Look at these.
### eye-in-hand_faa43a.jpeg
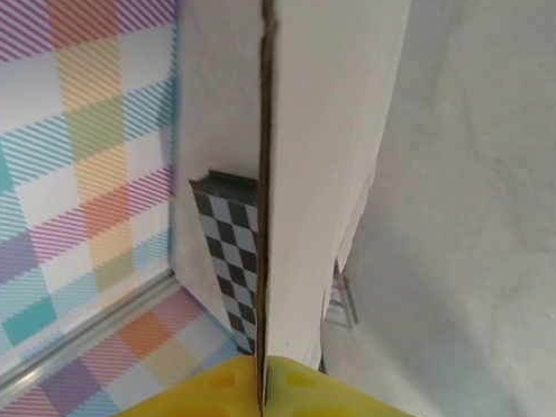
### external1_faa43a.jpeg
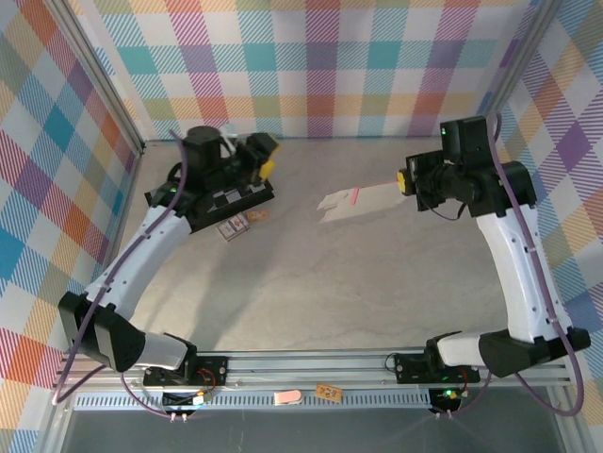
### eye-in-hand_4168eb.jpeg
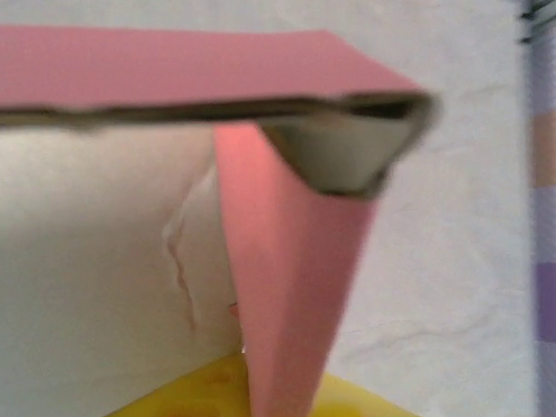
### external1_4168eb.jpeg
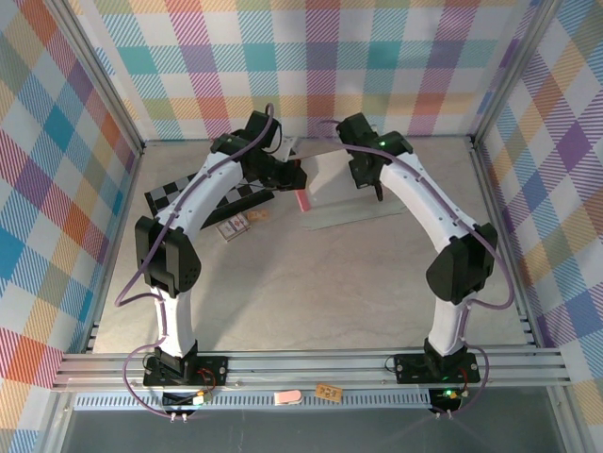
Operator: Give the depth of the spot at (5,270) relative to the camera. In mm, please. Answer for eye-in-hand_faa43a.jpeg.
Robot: ~649 mm
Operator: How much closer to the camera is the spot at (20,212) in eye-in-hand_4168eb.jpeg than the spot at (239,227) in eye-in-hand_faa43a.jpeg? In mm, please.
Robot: 370 mm
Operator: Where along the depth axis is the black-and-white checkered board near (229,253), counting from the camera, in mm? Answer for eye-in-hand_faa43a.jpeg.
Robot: ~688 mm
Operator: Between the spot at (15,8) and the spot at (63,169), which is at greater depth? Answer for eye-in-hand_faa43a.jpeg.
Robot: the spot at (63,169)
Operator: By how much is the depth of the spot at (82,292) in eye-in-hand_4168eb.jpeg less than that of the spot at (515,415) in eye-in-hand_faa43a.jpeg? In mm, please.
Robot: 230 mm
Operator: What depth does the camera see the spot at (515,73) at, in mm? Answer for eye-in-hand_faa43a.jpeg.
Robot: ~354 mm
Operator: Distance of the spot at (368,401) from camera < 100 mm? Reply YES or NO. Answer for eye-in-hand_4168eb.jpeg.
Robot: YES
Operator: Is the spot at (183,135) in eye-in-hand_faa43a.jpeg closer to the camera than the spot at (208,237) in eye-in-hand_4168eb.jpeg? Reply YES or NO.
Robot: NO
